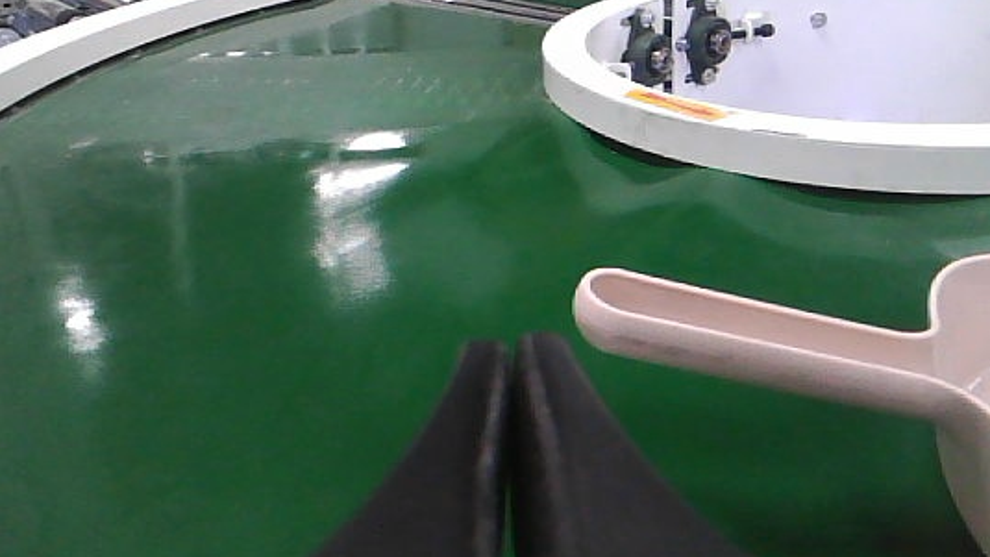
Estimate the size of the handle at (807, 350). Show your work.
Physical size ≈ 12.1 cm
Opposite edges: (573, 304), (934, 376)
Size in the image = √((934 - 573)² + (376 - 304)²) = 368 px
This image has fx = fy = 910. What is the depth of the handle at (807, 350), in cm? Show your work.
Distance from the camera = focal length · physical size / size in the image = 910 · 12.1 / 368 = 29.9 cm
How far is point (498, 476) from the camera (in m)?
0.086
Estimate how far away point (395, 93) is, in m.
0.830
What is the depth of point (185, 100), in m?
0.840
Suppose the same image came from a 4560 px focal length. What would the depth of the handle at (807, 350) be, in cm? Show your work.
Distance from the camera = focal length · physical size / size in the image = 4560 · 12.1 / 368 = 149.9 cm
